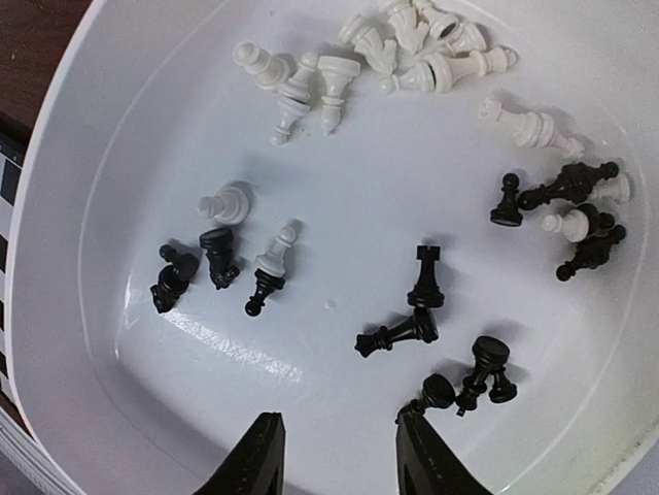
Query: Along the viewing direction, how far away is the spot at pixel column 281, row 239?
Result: 16.7 centimeters.
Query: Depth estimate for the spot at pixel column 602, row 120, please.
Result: 12.7 centimeters.
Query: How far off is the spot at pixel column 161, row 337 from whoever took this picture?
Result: 19.5 centimeters.
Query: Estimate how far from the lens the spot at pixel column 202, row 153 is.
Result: 17.3 centimeters.
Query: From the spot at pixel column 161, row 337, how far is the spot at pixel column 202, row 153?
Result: 11.5 centimeters.
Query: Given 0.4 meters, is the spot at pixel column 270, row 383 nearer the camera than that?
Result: Yes.
